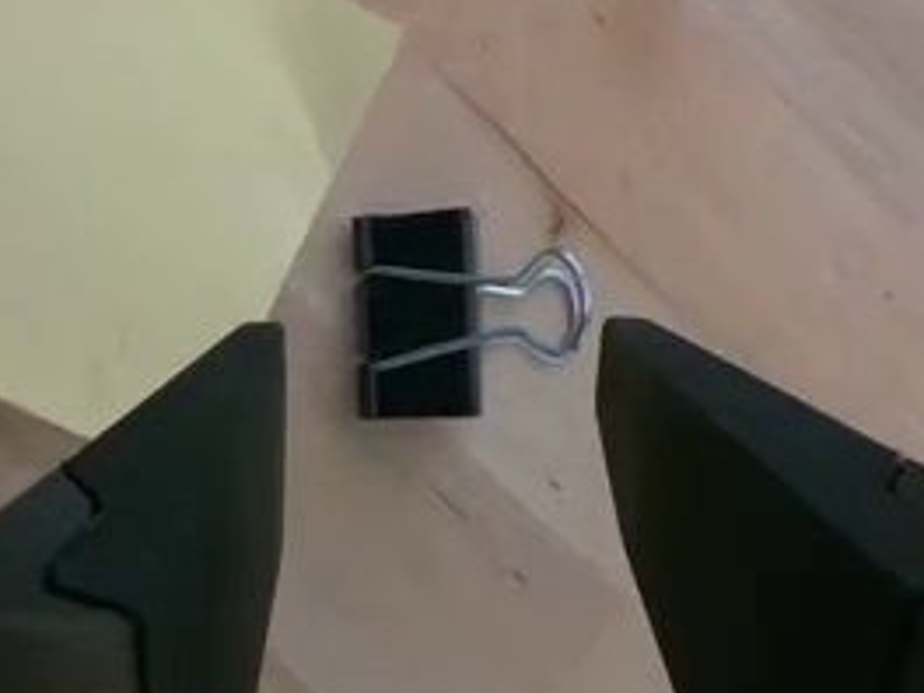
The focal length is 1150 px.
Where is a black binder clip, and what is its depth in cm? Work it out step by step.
Pixel: (421, 292)
Edges: (470, 211), (480, 410)
Apparent size = √((480 - 470)² + (410 - 211)²) = 199 px
True size ≈ 3.1 cm
Distance from the camera = focal length × true size / apparent size = 1150 × 3.1 / 199 = 17.9 cm
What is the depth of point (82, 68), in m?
0.168
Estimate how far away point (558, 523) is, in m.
0.189
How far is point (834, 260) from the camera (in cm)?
21.2
